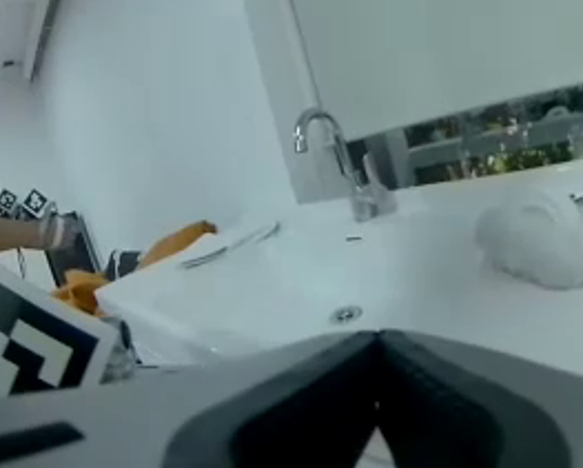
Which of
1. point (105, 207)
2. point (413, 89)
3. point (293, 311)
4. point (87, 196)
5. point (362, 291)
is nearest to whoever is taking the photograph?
point (362, 291)

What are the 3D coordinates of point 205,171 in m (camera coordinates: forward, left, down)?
(1.216, 0.314, -0.214)

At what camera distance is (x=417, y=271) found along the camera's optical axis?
0.46 metres

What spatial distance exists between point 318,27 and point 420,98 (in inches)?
15.20

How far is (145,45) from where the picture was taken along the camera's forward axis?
4.113 feet

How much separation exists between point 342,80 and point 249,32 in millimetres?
295

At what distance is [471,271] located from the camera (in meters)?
0.38

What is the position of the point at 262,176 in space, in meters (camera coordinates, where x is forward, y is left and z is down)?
(0.997, 0.088, -0.167)

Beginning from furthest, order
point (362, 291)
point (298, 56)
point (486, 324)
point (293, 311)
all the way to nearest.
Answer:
point (298, 56) > point (293, 311) > point (362, 291) > point (486, 324)

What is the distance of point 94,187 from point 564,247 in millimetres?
2768

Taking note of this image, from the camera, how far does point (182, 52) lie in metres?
1.07

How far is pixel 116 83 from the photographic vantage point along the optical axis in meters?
1.57

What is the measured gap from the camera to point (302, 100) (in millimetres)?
946

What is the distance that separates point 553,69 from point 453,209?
1.256 feet

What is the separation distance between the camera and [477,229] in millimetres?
377

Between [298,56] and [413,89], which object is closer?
[413,89]

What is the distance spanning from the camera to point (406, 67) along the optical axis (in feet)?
2.38

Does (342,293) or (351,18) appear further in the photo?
(351,18)

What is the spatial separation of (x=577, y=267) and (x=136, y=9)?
1682 mm

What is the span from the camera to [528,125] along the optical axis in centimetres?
102.9

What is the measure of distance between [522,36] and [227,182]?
96.5 cm

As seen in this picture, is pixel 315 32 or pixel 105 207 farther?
pixel 105 207

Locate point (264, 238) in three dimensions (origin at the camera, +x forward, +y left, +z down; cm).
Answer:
(90.2, 6.9, 1.2)
